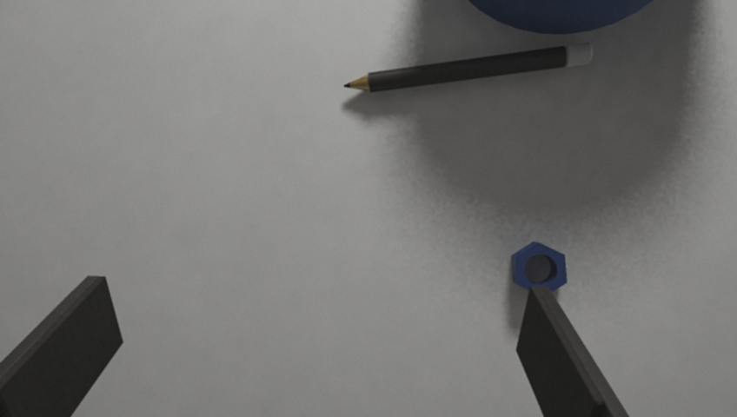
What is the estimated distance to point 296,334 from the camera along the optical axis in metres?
0.202

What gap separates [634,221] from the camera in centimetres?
18.3

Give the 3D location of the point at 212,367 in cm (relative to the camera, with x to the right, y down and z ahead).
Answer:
(-7.3, 7.4, 20.7)

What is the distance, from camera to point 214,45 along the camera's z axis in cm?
21.3

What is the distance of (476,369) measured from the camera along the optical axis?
0.623ft

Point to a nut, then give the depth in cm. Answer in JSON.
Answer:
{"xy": [554, 262], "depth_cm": 17.8}

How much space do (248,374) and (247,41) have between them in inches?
6.16

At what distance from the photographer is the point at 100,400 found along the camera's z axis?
0.214 metres

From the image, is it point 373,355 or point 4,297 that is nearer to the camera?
point 373,355

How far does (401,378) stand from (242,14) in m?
0.184

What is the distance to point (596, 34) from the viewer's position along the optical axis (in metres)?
0.188

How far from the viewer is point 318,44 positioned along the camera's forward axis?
20.6cm

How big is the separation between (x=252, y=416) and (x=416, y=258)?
0.344ft

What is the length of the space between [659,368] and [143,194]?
0.241m

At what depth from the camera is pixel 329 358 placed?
19.9cm

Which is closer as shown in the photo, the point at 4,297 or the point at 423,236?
the point at 423,236

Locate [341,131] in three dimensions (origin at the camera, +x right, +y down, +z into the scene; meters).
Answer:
(-0.012, -0.035, 0.203)

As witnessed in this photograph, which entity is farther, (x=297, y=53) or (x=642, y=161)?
(x=297, y=53)

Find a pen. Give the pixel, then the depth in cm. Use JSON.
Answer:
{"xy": [475, 68], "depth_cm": 18.7}
